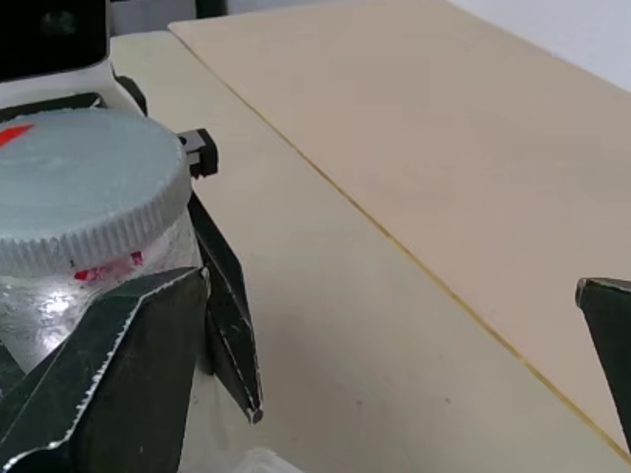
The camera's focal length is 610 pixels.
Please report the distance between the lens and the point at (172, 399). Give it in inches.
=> The camera is 3.4in from the point at (172, 399).
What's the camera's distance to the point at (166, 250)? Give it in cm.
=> 12.2cm from the camera.
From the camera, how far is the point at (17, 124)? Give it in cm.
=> Maybe 13.6cm.
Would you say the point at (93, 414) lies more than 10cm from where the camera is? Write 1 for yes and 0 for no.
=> 0
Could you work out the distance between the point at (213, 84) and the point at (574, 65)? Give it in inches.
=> About 17.2in apart.
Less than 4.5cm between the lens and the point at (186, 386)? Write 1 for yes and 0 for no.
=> 0
